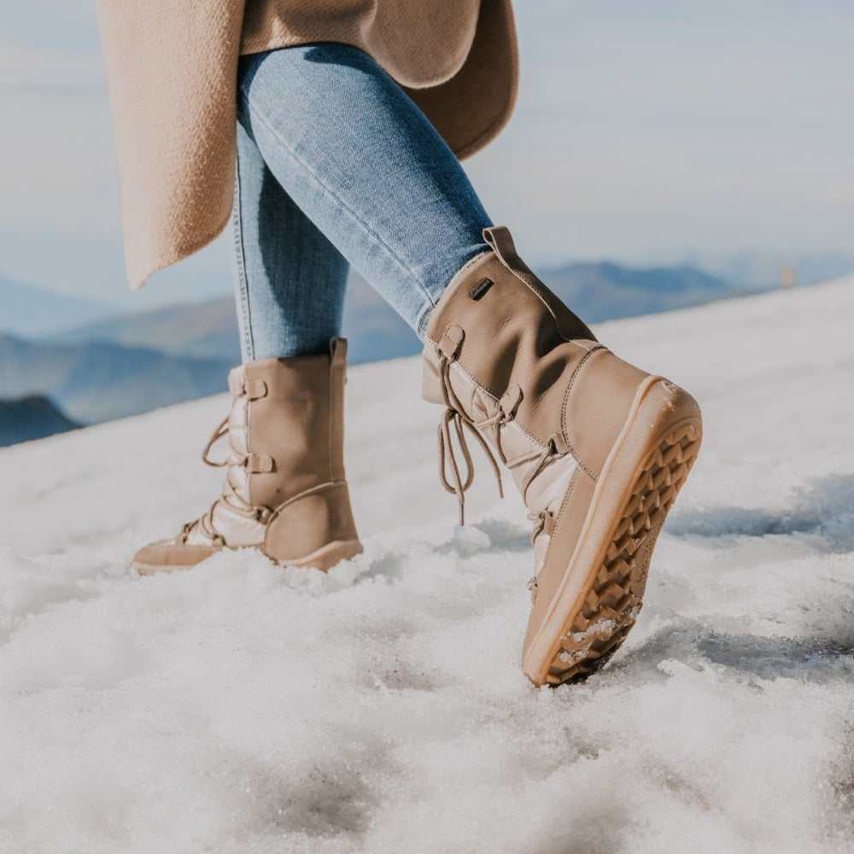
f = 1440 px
For the boot shaft at (x=292, y=424) versus the leather panel on boot at (x=505, y=345), closer to the camera is the leather panel on boot.
The light wash skinny jeans at (x=338, y=198) is at a depth of 111.1 cm.
The distance from the camera to the textured rubber outsole at (x=622, y=543) is 103.7 cm.
From the leather panel on boot at (x=505, y=345) to the boot shaft at (x=292, y=424) it is 35.7 cm.
Point (x=242, y=258) lies at roughly 140.4 cm from the camera.
